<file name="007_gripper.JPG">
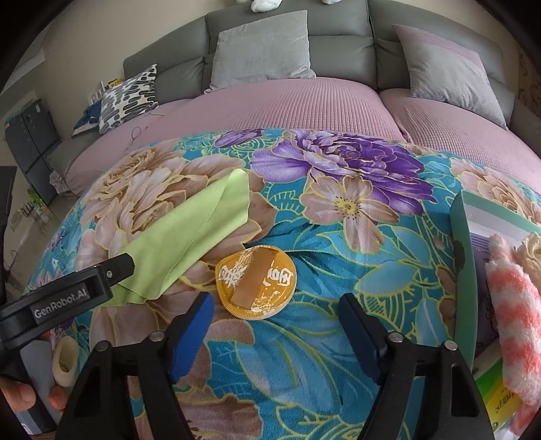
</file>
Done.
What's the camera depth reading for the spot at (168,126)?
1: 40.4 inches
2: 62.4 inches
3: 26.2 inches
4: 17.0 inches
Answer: 4
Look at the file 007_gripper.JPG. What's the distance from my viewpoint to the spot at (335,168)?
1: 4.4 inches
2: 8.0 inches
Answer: 2
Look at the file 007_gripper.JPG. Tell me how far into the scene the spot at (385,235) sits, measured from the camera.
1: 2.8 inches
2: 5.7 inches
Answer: 2
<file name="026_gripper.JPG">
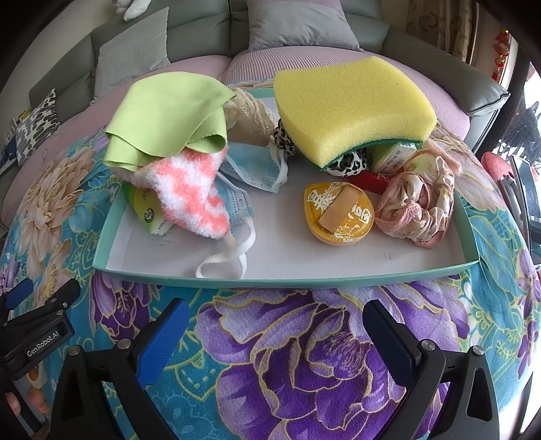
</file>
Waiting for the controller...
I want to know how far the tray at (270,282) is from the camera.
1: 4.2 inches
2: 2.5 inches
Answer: 1
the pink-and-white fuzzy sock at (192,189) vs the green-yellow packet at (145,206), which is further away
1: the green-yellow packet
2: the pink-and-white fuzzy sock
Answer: 1
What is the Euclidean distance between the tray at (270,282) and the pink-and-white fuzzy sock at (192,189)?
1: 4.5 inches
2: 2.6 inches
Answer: 2
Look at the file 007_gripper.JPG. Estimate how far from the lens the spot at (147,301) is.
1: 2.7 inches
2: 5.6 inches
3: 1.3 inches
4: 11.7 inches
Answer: 2
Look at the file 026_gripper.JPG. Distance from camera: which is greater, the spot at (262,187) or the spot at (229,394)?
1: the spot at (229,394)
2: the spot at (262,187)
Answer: 2
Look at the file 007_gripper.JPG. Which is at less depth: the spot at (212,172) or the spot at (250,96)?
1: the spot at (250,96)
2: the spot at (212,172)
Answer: 2
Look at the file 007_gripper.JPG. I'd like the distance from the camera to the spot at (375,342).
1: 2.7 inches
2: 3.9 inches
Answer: 1
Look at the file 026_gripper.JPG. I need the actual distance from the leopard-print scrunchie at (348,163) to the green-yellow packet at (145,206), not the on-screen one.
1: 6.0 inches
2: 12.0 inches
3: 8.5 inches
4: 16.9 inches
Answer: 1
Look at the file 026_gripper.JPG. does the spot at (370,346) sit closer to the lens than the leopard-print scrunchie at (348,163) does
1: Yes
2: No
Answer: 1
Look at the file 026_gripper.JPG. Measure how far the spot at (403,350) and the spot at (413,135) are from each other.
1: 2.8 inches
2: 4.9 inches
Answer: 2
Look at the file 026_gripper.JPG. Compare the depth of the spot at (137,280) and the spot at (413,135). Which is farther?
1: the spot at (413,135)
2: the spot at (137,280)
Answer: 2
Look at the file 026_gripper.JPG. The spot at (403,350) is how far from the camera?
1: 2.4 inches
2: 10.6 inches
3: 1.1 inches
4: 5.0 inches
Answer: 1
